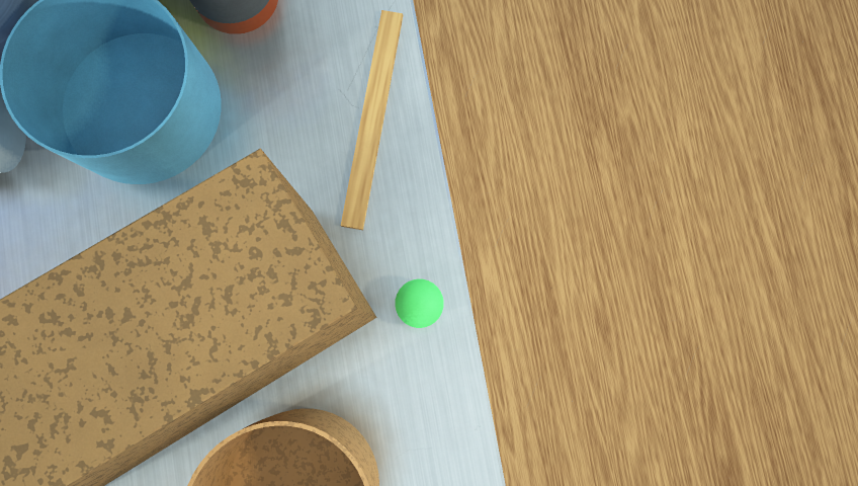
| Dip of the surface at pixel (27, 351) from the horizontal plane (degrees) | 0 |
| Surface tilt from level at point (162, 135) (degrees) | 90 |
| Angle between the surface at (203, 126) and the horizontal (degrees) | 89 |
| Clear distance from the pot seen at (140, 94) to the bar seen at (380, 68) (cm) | 8.9 |
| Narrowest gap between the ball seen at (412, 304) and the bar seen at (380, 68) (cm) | 4.5 |
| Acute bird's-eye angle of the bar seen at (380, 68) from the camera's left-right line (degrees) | 80 |
